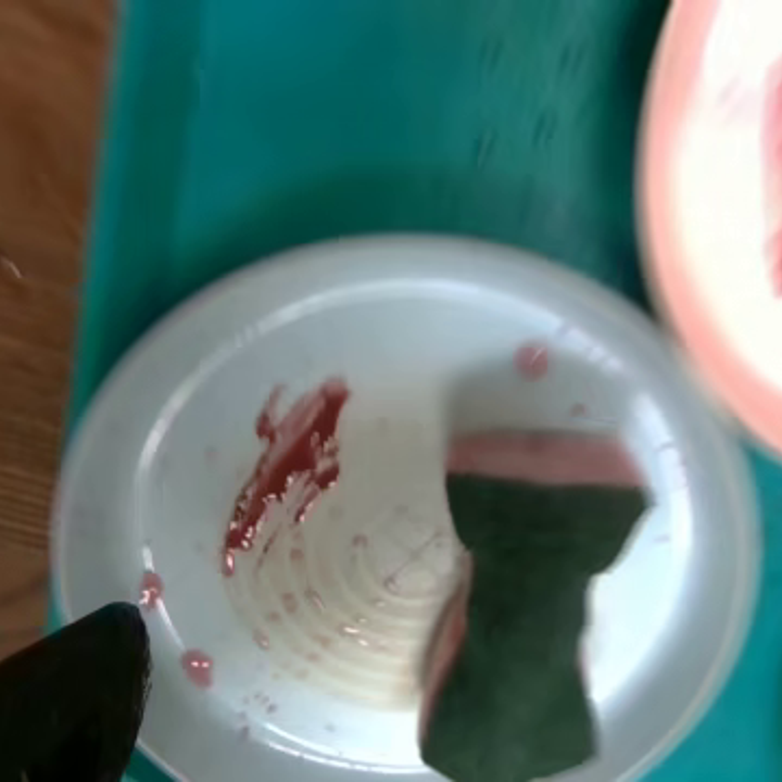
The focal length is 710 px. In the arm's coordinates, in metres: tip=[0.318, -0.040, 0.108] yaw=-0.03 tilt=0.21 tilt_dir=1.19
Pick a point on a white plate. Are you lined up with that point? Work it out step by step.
White plate: pixel (398, 313)
Spot straight below the gripper: (448, 420)
Error right in the picture ≈ -0.013 m
Error up in the picture ≈ 0.031 m
Picture right, in the arm's axes = (cos(yaw), sin(yaw)) = (cos(-0.03), sin(-0.03)) = (1.000, -0.030)
Picture up, in the arm's axes = (-sin(yaw), cos(yaw)) = (0.030, 1.000)
Move = error right × picture right + error up × picture up = -0.013 × (1.000, -0.030) + 0.031 × (0.030, 1.000) = (-0.012, 0.031) m
Goal = tip + move = (0.318, -0.040) + (-0.012, 0.031) = (0.306, -0.009) m
Length of the move = √((-0.012)² + 0.031²) = 0.033 m
Lined up (within 0.02 m)? 0.033 ≥ 0.02, so no
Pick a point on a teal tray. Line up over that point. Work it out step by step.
Teal tray: pixel (320, 118)
Spot straight below the gripper: (448, 420)
Error right in the picture ≈ -0.031 m
Error up in the picture ≈ 0.078 m
Picture right, in the arm's axes = (cos(yaw), sin(yaw)) = (cos(-0.03), sin(-0.03)) = (1.000, -0.030)
Picture up, in the arm's axes = (-sin(yaw), cos(yaw)) = (0.030, 1.000)
Move = error right × picture right + error up × picture up = -0.031 × (1.000, -0.030) + 0.078 × (0.030, 1.000) = (-0.029, 0.079) m
Goal = tip + move = (0.318, -0.040) + (-0.029, 0.079) = (0.289, 0.039) m
Length of the move = √((-0.029)² + 0.079²) = 0.084 m
Lined up already (within 0.02 m)? 0.084 ≥ 0.02, so no
